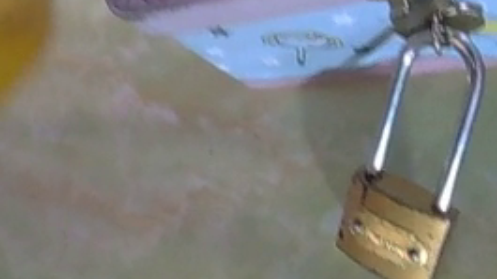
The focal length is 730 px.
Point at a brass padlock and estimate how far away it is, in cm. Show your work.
Position in the image: (394, 227)
Endpoints: (376, 271), (465, 36)
Apparent size = √((465 - 376)² + (271 - 36)²) = 251 px
Physical size ≈ 7.1 cm
Depth = focal length · physical size / apparent size = 730 · 7.1 / 251 = 20.6 cm
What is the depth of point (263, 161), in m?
0.25
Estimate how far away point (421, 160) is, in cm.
22.2
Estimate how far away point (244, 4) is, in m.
0.19
